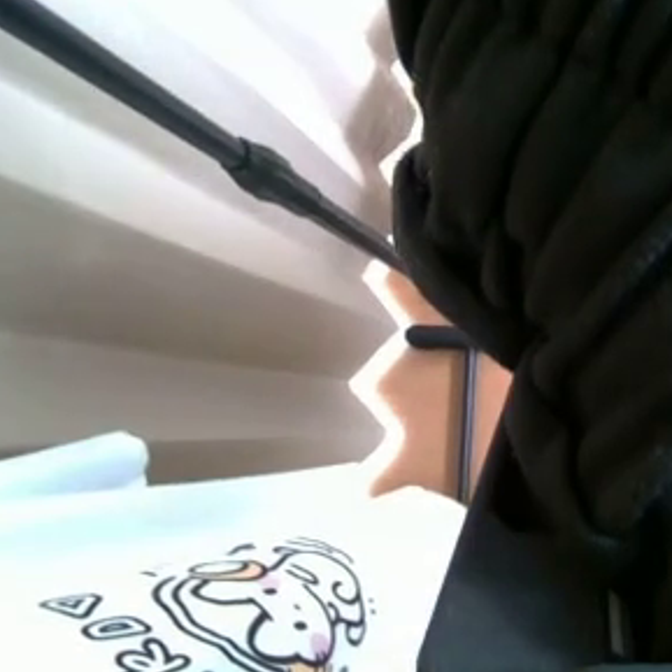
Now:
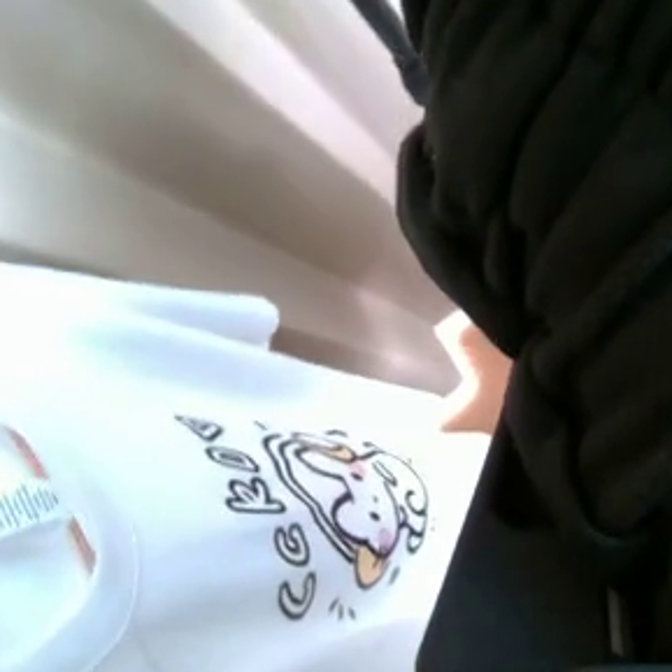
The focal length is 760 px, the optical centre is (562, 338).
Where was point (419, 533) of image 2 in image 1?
[358, 622]
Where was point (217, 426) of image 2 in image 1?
[93, 596]
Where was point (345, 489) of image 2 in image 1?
[258, 610]
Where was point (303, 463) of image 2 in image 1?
[203, 601]
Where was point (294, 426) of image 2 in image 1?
[190, 560]
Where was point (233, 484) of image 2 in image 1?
[122, 657]
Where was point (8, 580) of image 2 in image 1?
out of view
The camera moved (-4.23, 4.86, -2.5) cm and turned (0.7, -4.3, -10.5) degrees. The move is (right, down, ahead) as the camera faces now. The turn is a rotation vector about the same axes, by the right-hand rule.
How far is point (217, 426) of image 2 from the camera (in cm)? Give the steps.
Same point in image 1: (93, 596)
Lens distortion: small
Corrected for the turn = (93, 596) rotated by (-0.7, 4.3, 10.5) degrees = (129, 514)
Parallax in x = 129 − 217 = -88 px
Pixels from centre = 129 − 562 = -433 px
Depth = (focal length × move right − pixels from centre × move ahead) ÷ parallax = (760 × (-4.23) − (-433) × (-2.5)) ÷ (-88) = (-3214.8 − 1082.5) ÷ (-88) = -4297.3 ÷ (-88) = 48.8 cm
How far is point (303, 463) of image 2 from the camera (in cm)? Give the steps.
Same point in image 1: (203, 601)
Lens distortion: small
Corrected for the turn = (203, 601) rotated by (-0.7, 4.3, 10.5) degrees = (228, 540)
Parallax in y = 540 − 463 = 77 px
Pixels from centre = 540 − 338 = 202 px
Depth = (focal length × move down − pixels from centre × move ahead) ÷ parallax = (760 × 4.86 − 202 × (-2.5)) ÷ 77 = (3693.6 − (-505)) ÷ 77 = 4198.6 ÷ 77 = 54.5 cm
